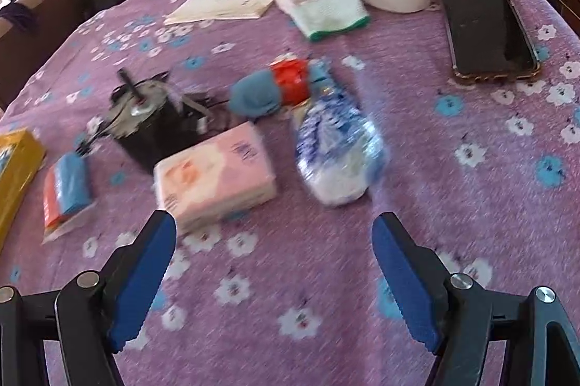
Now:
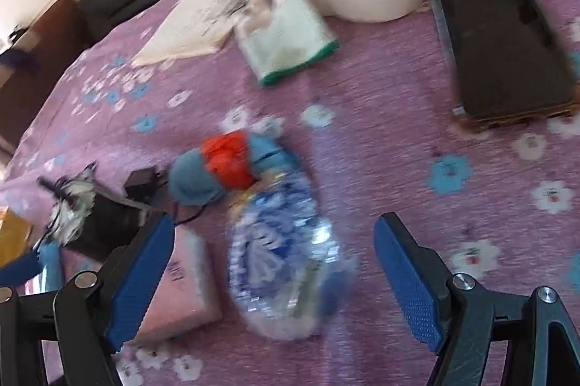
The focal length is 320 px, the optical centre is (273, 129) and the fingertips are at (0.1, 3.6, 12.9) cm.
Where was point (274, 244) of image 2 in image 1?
[339, 124]
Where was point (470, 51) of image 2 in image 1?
[464, 35]
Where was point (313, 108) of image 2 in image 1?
[350, 57]
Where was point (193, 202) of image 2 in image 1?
[250, 112]
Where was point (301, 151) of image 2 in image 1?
[345, 81]
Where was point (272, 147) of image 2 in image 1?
[325, 73]
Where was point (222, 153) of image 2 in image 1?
[290, 70]
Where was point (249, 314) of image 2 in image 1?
[312, 181]
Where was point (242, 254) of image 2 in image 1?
[313, 130]
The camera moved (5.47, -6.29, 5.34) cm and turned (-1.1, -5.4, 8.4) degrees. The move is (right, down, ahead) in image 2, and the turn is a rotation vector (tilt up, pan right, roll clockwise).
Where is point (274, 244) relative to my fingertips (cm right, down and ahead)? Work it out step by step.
Same point in image 1: (339, 124)
Lens distortion: small
With the camera's turn undone = (339, 124) rotated by (1.1, 5.4, -8.4) degrees = (369, 106)
Disparity in y = 106 - 244 = -138 px
Pixels from centre = 106 - 129 = -23 px
Depth = (focal length * move down - pixels from centre * move ahead) / disparity = (320 * (-6.29) - (-23) * 5.34) / (-138) = (-2012.8 - (-122.82)) / (-138) = -1889.98 / (-138) = 13.7 cm
Right of the camera ~ 0.1 cm
Down from the camera ~ 5.2 cm
From the fingertips = (right, down, depth) - fingertips = (0.1, 5.2, 13.7) - (0.1, 3.6, 12.9) = (0.0, 1.6, 0.8) cm
Between the fingers? maybe
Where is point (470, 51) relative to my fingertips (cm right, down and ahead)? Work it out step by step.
Same point in image 1: (464, 35)
Lens distortion: too large to triangulate
Depth ~ 15.7 cm
Right of the camera ~ 11.5 cm
Down from the camera ~ -4.6 cm
From the fingertips = (right, down, depth) - fingertips = (11.5, -4.6, 15.7) - (0.1, 3.6, 12.9) = (11.4, -8.2, 2.8) cm
Between the fingers? no
